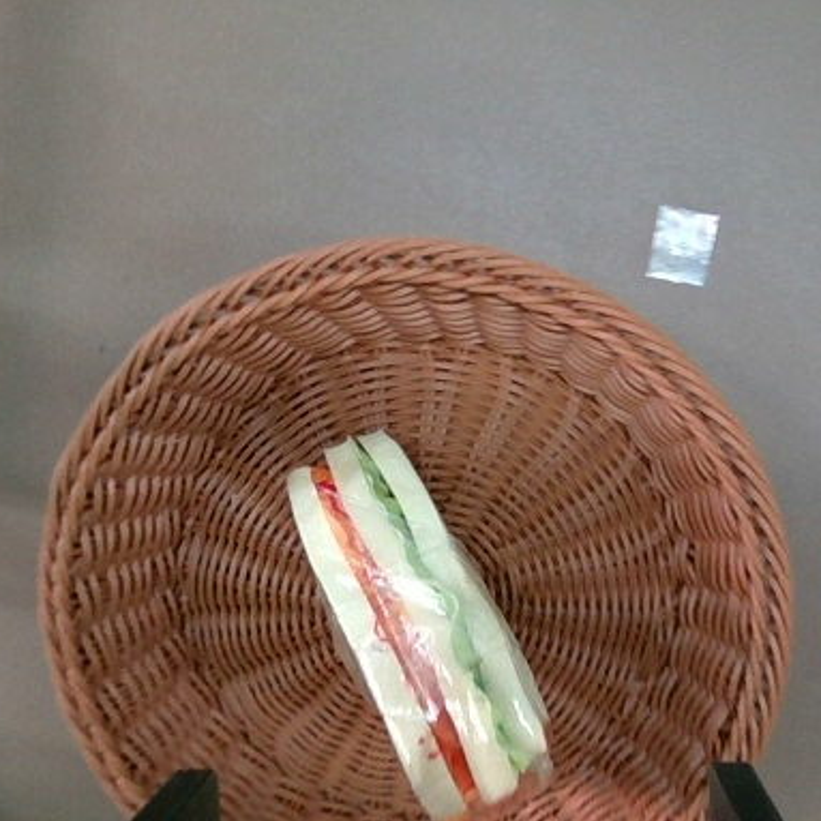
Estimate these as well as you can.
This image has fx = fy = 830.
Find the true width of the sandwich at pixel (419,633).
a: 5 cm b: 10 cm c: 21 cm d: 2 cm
a

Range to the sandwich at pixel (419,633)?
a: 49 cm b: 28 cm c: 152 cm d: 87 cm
b

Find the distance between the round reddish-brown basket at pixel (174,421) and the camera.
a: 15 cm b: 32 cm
b

